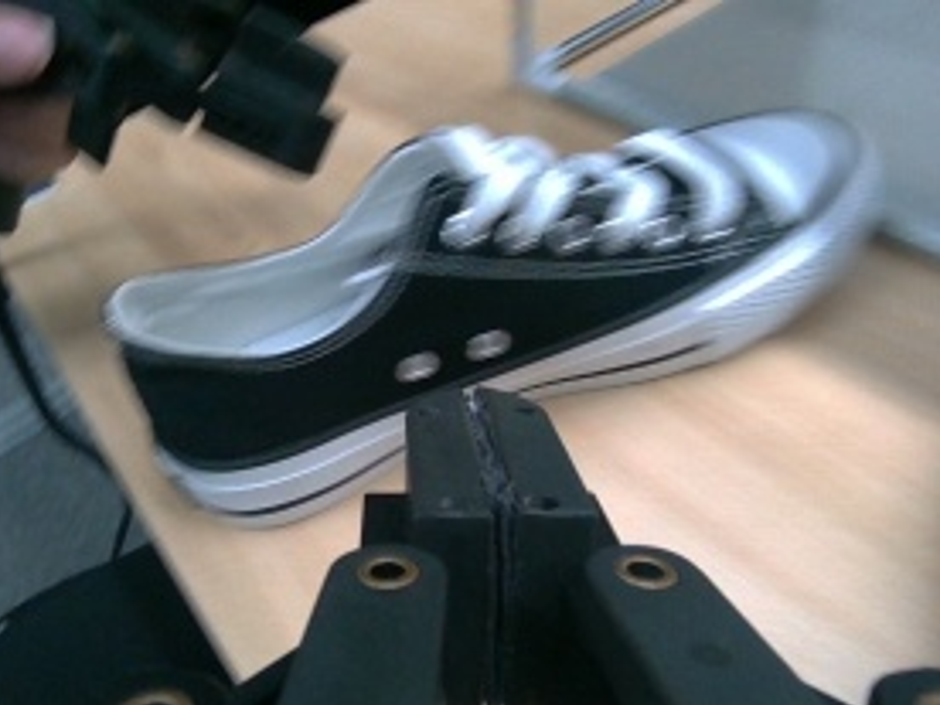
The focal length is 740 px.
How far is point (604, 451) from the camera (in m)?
0.23
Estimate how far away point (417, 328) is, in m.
0.21
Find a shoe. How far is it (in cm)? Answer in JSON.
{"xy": [533, 274], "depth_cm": 20.8}
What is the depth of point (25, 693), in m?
0.28
